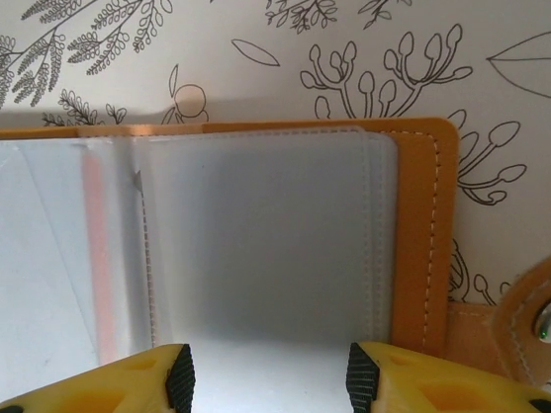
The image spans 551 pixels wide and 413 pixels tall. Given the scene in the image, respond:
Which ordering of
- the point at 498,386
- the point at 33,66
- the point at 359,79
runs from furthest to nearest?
the point at 33,66 > the point at 359,79 > the point at 498,386

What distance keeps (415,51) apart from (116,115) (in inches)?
3.23

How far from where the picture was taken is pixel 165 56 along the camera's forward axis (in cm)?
10.4

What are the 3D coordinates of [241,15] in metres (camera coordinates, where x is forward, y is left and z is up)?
(0.095, 0.008, 0.047)

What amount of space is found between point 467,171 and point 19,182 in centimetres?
12.2

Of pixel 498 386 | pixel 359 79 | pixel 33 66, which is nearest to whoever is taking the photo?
pixel 498 386

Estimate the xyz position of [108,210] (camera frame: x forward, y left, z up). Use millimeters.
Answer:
(105, 46, -1)

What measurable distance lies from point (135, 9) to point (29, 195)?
6.2 centimetres

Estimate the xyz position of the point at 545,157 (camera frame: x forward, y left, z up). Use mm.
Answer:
(79, -55, 10)

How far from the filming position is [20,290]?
0.121 m

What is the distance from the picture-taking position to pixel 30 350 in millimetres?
124

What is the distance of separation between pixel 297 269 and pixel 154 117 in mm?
58

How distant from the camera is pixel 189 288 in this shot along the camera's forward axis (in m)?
0.102

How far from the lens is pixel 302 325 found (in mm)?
94

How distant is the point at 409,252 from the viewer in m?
0.085

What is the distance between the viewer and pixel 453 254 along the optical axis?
87mm

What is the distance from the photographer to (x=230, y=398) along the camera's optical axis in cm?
10.4

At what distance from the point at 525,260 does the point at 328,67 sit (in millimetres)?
61

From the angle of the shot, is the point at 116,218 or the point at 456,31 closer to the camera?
the point at 456,31

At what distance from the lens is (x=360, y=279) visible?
0.088 m

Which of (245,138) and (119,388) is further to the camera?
(245,138)

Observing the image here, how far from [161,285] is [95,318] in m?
0.026

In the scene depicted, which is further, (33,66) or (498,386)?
(33,66)
